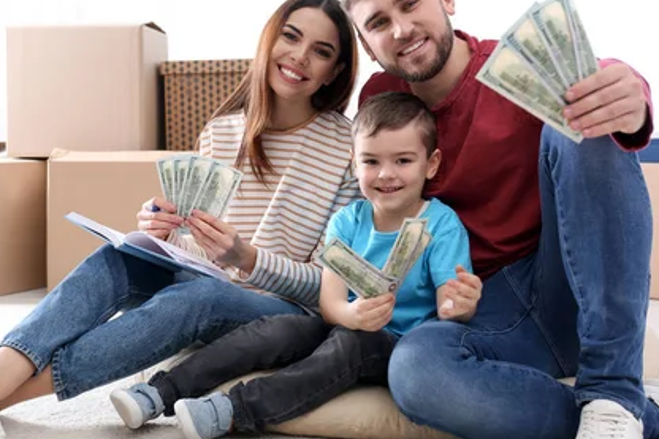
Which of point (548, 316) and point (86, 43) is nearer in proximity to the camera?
point (548, 316)

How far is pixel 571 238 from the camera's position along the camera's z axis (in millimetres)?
1394

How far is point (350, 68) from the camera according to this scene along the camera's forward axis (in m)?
1.92

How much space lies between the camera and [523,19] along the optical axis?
4.30 ft

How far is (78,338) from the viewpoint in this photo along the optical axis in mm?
1572

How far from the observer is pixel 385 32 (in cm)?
164

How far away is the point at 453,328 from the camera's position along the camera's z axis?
4.83ft

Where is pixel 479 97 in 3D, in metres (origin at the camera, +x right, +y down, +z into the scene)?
(0.26, -0.21, 1.64)

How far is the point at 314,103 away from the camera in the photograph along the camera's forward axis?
197 centimetres

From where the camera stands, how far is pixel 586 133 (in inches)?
51.1

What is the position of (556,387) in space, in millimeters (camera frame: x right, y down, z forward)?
(338, 250, 1432)

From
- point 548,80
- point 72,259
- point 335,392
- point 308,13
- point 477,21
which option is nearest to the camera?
point 548,80

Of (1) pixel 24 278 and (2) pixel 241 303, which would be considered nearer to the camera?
(2) pixel 241 303

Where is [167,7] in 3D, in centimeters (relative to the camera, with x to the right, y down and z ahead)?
(-71, -94, 411)

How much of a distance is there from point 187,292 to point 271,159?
0.41 meters

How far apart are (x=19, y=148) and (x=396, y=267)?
2.16 metres

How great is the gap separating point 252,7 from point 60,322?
2.83 meters

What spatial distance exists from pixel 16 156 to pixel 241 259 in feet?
6.08

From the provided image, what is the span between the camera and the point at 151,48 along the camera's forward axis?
10.7 feet

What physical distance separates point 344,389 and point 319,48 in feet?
2.26

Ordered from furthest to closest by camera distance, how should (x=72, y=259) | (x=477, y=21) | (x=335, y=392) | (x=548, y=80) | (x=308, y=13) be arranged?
(x=477, y=21), (x=72, y=259), (x=308, y=13), (x=335, y=392), (x=548, y=80)

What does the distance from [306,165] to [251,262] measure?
27 centimetres
